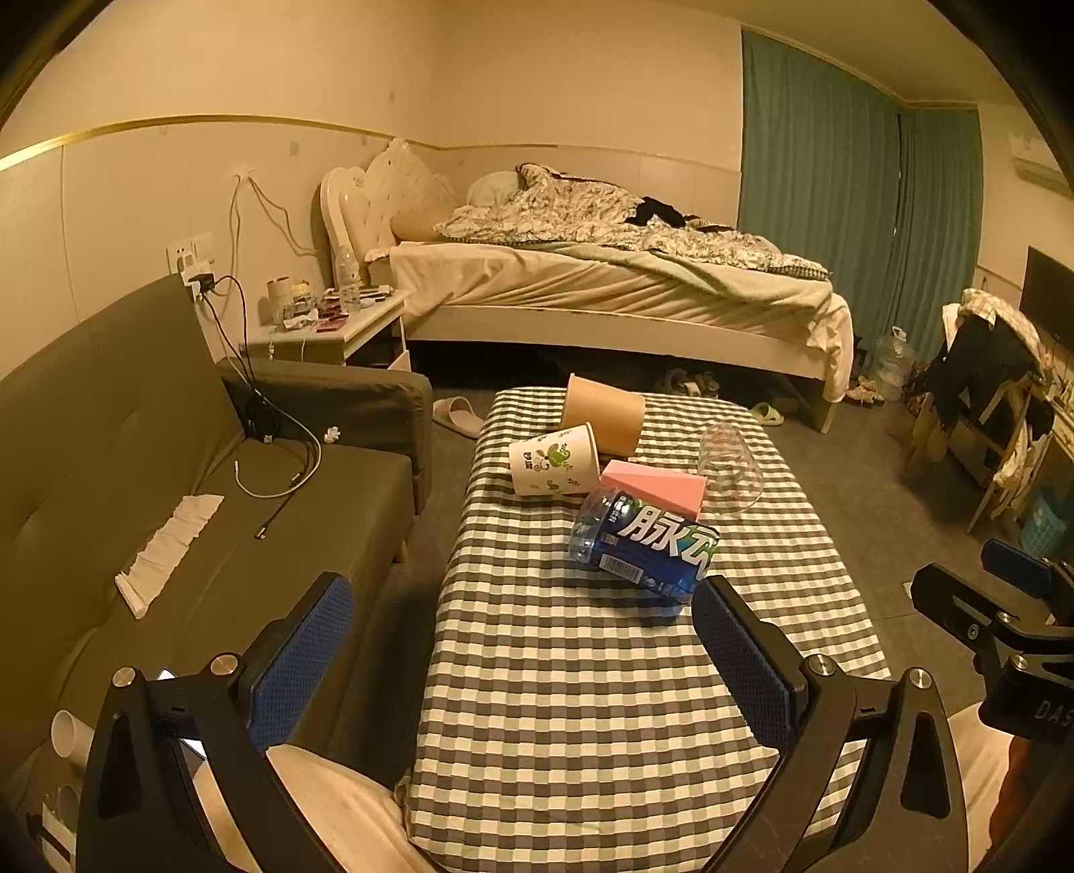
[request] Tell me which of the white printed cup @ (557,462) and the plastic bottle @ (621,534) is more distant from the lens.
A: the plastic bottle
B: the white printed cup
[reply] B
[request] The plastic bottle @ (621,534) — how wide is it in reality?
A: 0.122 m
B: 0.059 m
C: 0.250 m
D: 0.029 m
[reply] B
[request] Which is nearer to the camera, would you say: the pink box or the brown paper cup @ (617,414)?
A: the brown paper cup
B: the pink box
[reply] B
